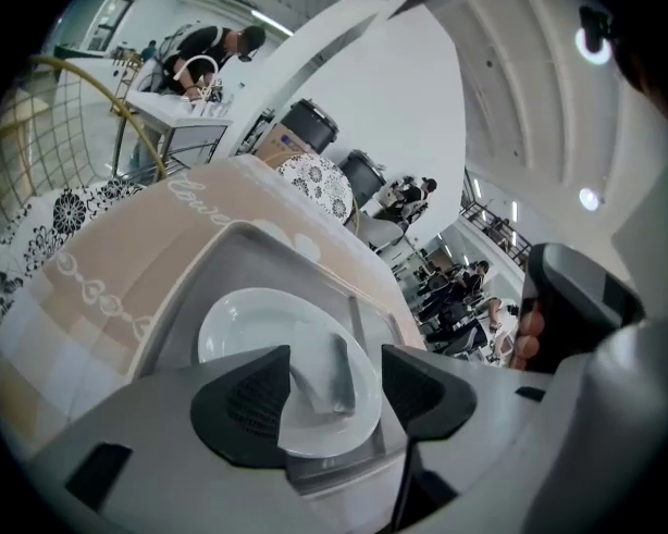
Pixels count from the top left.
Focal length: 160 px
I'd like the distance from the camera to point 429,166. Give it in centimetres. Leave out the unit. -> 234.5
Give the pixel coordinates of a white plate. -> 236,325
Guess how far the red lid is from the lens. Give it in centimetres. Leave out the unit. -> No red lid in view.
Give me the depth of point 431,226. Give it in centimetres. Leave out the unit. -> 329.8
